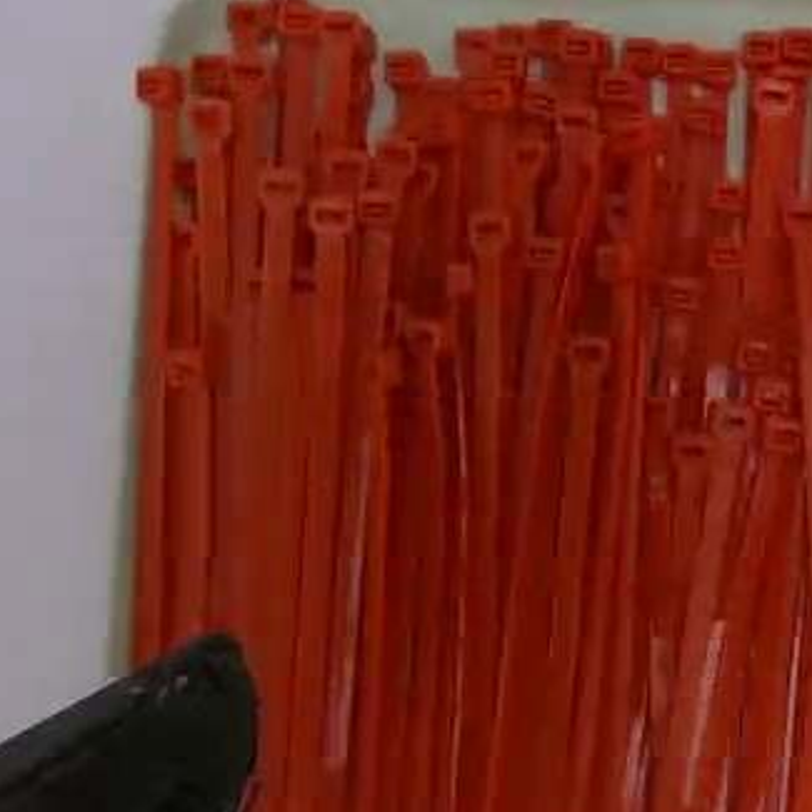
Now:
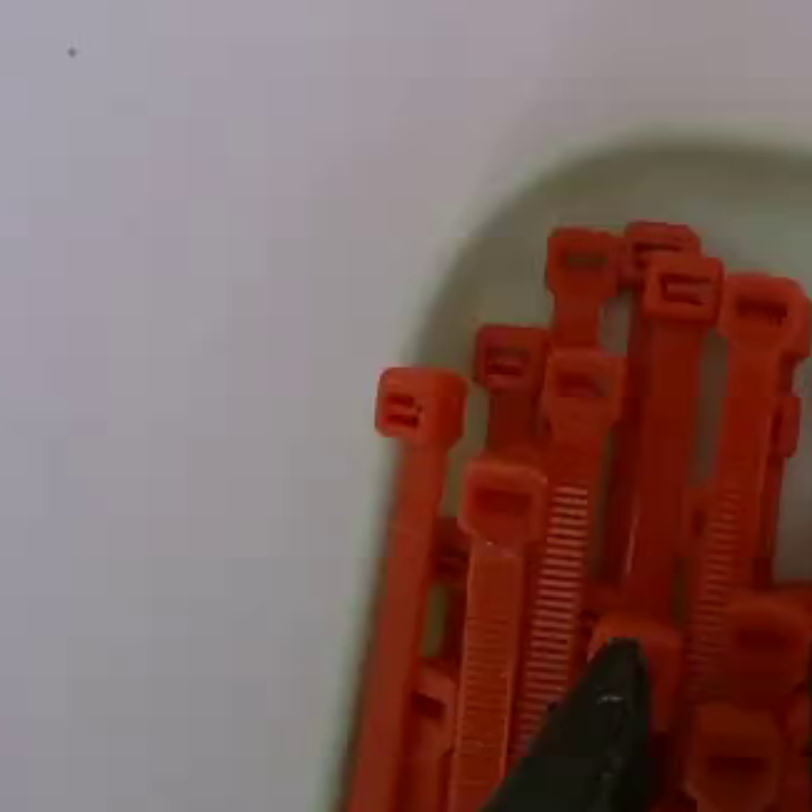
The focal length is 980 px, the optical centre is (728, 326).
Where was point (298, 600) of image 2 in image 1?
[107, 216]
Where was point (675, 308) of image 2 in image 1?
[294, 31]
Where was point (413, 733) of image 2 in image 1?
[177, 252]
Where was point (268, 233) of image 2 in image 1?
[62, 21]
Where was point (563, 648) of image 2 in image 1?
[250, 194]
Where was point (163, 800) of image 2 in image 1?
[41, 331]
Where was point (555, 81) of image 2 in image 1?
out of view
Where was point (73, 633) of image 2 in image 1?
out of view
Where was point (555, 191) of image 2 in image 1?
out of view
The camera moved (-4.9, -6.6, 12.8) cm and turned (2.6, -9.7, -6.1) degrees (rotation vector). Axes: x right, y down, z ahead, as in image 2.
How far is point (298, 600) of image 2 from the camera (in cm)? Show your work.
Same point in image 1: (107, 216)
Lens distortion: too large to triangulate
Depth ~ 12.9 cm
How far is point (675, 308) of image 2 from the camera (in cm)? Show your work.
Same point in image 1: (294, 31)
Lens distortion: small
With the camera's turn undone = (294, 31) rotated by (-2.6, 9.7, 6.1) degrees = (513, 61)
Disparity in y = 61 - 308 = -247 px
Pixels from centre = 61 - 326 = -265 px
Depth = (focal length * move down - pixels from centre * move ahead) / disparity = (980 * (-6.6) - (-265) * 12.8) / (-247) = (-6468 - (-3392)) / (-247) = -3076 / (-247) = 12.5 cm
